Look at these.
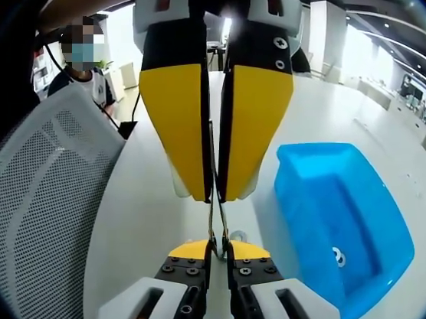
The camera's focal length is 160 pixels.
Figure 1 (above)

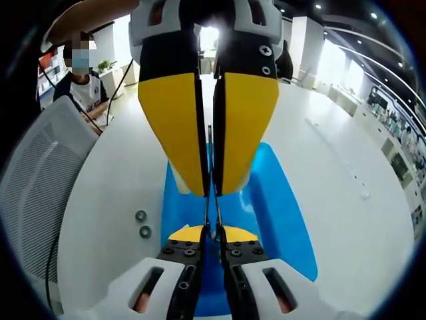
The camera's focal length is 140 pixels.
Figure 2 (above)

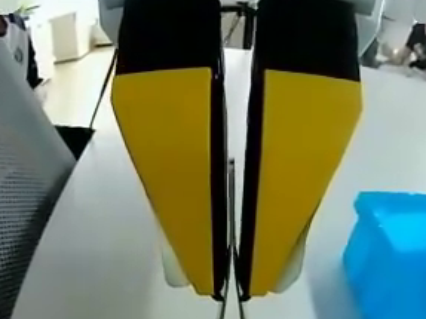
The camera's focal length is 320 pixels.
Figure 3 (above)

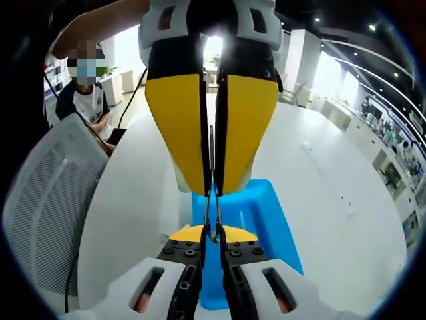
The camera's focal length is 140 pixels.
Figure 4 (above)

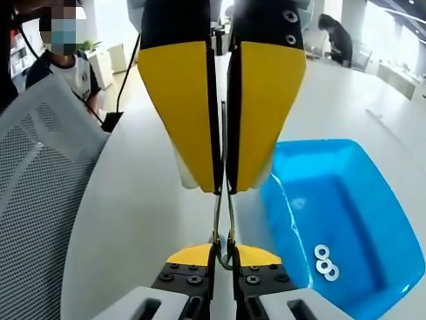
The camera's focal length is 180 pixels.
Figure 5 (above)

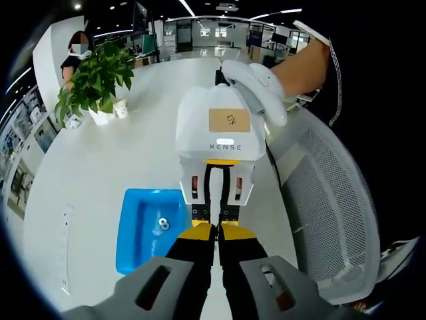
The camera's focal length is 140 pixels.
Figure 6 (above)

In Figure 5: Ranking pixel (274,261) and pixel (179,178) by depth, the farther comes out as pixel (179,178).
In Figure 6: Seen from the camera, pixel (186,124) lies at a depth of 8.9cm.
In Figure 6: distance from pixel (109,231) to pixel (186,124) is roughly 30.9cm
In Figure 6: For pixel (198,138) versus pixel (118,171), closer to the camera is pixel (198,138).
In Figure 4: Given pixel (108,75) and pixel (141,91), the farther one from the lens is pixel (141,91).
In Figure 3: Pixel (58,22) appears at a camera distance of 330.9cm.
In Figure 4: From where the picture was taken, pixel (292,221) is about 21.1cm away.
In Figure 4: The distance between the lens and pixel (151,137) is 36.2cm.
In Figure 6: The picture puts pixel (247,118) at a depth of 8.5cm.
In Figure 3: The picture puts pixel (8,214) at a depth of 21.2cm.
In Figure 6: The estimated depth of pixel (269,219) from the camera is 26.0cm.
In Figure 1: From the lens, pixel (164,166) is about 21.4cm away.
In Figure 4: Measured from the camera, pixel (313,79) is 262.5cm away.
